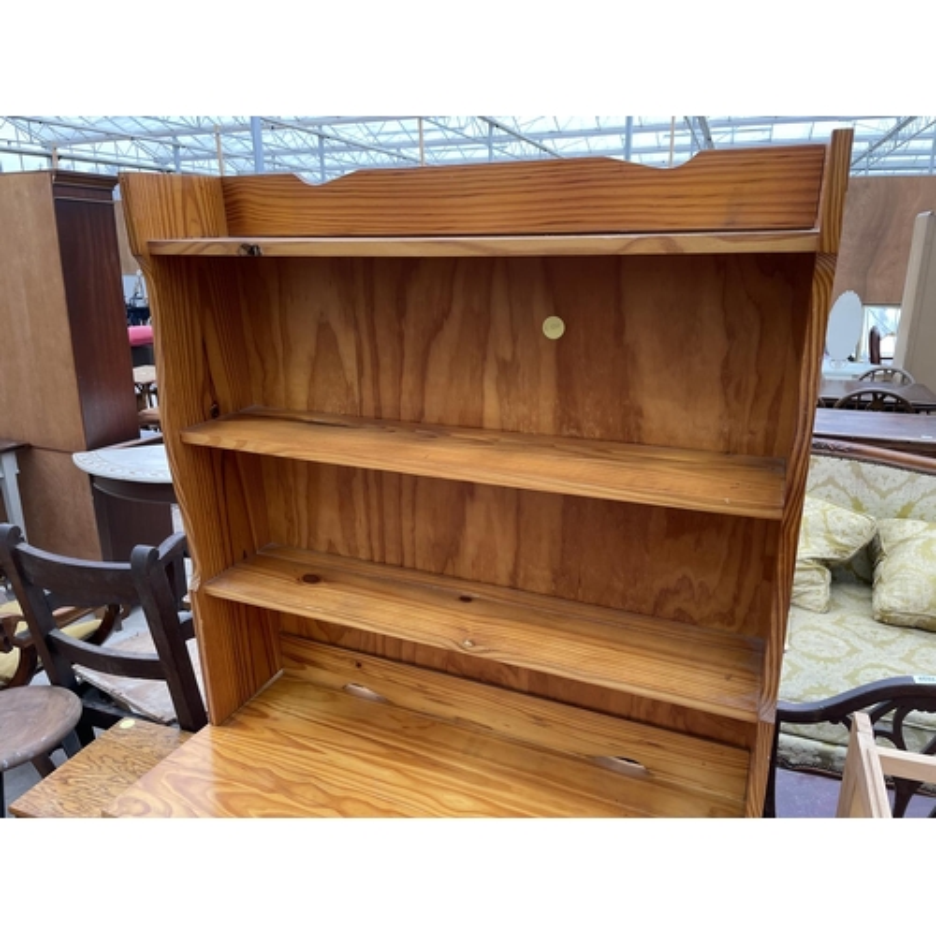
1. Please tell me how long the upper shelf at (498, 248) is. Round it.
roughly 0.9 metres
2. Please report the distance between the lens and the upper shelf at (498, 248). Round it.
roughly 1.4 metres
